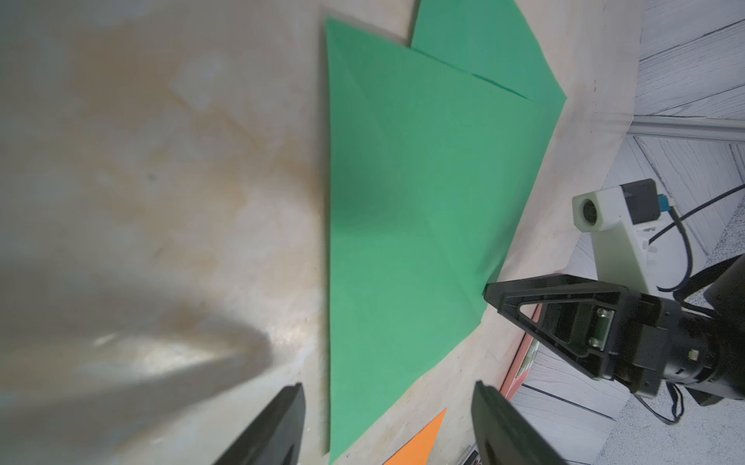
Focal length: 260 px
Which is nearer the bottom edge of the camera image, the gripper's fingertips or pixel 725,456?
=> Pixel 725,456.
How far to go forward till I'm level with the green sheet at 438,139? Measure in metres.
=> 0.064 m.
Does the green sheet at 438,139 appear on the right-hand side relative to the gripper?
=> Yes.
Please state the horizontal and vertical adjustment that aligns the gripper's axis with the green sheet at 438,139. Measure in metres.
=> Right by 0.027 m and up by 0.073 m.
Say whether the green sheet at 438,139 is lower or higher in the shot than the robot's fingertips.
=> Higher.
